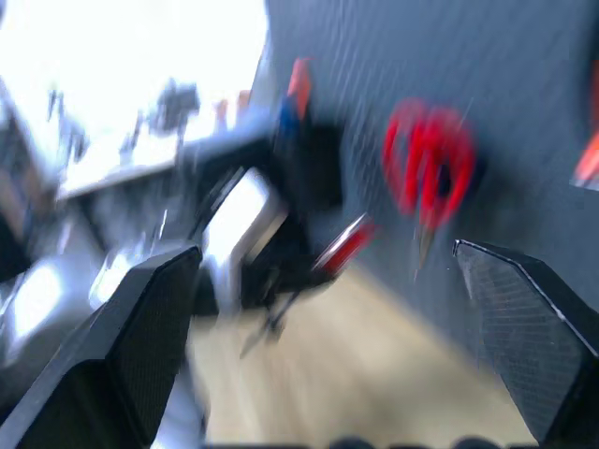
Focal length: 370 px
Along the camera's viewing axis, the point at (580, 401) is 6 centimetres out.
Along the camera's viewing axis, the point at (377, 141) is 40 centimetres out.
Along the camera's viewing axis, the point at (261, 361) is 49 centimetres out.
